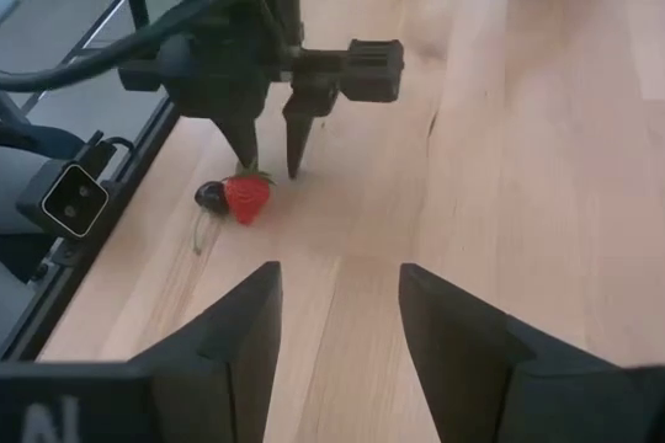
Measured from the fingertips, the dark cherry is 20.5 centimetres away.
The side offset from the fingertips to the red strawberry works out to 5.3 centimetres to the left.
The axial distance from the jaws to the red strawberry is 18.4 centimetres.
